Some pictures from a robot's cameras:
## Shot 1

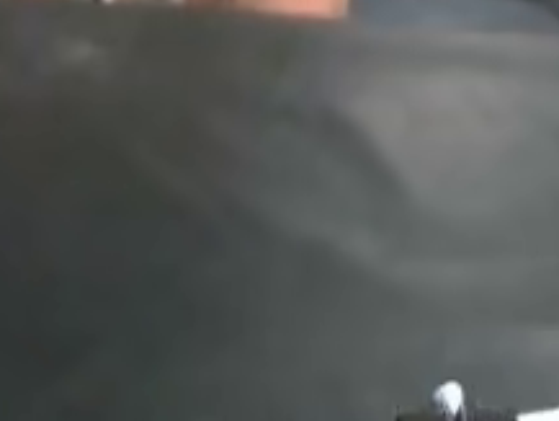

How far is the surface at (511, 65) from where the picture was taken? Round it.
Around 15 in
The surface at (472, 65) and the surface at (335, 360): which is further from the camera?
The surface at (472, 65)
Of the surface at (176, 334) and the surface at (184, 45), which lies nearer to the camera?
The surface at (176, 334)
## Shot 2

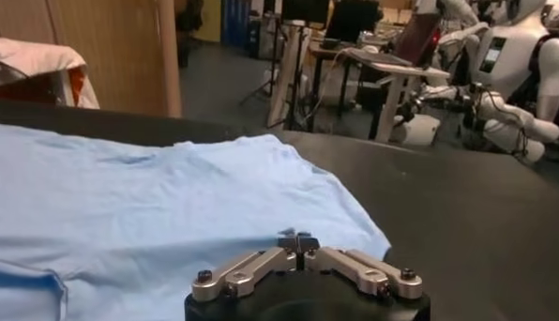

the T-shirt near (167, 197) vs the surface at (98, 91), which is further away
The surface at (98, 91)
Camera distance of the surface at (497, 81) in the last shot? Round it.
Around 58 in
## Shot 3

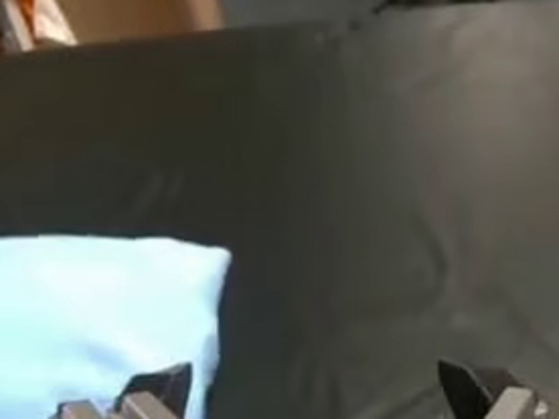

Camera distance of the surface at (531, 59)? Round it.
Around 18 in
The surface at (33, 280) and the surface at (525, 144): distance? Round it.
Around 11 in
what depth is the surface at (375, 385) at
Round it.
Around 11 in
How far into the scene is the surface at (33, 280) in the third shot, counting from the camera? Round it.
Around 14 in
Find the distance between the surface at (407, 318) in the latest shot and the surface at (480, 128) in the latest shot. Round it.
Around 6 in
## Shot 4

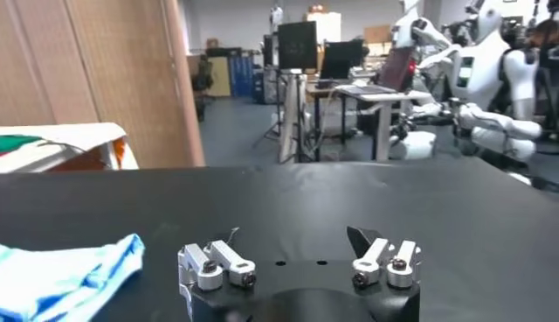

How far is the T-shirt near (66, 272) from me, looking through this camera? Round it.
Around 13 in
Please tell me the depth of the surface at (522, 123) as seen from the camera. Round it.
Around 54 in
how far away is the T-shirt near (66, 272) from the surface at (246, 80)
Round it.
Around 253 in
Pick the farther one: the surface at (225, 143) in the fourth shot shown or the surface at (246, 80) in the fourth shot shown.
The surface at (246, 80) in the fourth shot shown
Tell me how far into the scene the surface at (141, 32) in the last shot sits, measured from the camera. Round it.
Around 68 in
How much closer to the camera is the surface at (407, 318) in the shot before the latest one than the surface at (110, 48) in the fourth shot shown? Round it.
54 in
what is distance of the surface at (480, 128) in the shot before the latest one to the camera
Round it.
Around 16 in
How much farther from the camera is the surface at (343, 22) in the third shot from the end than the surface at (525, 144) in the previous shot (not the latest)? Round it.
115 in
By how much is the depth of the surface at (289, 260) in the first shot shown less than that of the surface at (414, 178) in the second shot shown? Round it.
6 in
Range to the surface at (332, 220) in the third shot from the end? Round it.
Around 13 in
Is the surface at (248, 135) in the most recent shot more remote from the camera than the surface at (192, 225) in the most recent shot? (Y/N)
Y
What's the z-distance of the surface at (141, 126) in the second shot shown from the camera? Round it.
Around 20 in
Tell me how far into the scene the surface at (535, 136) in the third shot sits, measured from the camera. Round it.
Around 15 in
